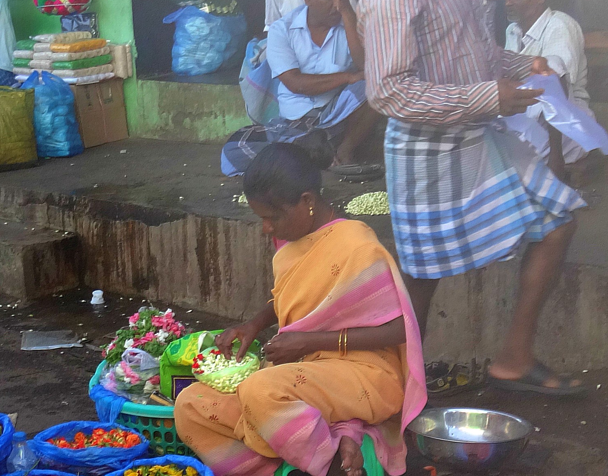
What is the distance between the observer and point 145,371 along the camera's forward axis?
4142 millimetres

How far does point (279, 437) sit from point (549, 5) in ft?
14.2

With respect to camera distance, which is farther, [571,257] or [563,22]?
[563,22]

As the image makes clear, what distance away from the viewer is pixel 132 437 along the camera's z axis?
388 cm

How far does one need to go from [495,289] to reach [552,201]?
0.90 metres

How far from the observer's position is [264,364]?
3.87 metres

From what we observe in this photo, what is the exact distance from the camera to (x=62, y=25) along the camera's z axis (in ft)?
29.9

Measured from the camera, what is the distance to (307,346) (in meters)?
3.67

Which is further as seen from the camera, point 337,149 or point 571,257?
point 337,149

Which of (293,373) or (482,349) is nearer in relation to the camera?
(293,373)

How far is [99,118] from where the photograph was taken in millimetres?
8963

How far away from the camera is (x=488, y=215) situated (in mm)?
4411

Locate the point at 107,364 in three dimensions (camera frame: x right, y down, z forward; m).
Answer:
(-0.72, 0.46, 4.28)

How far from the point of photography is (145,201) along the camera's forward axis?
22.5 ft

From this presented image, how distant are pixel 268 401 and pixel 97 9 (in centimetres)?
621

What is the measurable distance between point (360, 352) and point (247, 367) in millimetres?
357

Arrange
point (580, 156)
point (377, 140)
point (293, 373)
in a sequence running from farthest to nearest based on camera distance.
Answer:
point (377, 140) → point (580, 156) → point (293, 373)

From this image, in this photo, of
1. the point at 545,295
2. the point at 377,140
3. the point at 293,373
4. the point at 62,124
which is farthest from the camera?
the point at 62,124

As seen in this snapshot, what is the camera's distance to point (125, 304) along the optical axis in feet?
22.5

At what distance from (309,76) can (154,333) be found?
293cm

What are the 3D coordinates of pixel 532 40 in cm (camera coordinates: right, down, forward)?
(113, -99, 634)

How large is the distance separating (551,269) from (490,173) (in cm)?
49

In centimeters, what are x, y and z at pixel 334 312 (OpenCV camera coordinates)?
(9, 23, 369)
